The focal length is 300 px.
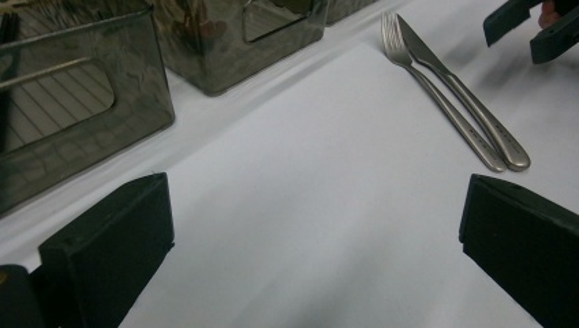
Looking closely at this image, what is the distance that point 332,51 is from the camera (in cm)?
29.0

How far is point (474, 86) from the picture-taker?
27.0 centimetres

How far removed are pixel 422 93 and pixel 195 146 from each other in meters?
0.194

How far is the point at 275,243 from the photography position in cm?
15.8

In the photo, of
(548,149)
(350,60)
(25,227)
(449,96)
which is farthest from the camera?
(350,60)

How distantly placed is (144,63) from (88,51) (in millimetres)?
29

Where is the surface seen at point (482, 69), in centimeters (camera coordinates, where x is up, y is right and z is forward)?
(9.4, 19.2, 29.2)

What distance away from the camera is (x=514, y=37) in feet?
1.122

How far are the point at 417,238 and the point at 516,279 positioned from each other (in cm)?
10.0

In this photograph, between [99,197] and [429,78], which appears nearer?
[99,197]

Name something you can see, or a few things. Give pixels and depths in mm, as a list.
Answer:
- fork [447,104]: 240 mm

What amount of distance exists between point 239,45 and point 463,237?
0.192 m

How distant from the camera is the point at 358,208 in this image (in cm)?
17.6

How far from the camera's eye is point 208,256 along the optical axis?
151mm

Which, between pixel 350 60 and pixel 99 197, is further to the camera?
pixel 350 60

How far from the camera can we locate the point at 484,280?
0.501 ft

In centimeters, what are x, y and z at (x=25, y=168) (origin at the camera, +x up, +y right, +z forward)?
(-0.2, -13.3, 14.8)

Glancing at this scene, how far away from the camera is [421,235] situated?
0.167 metres
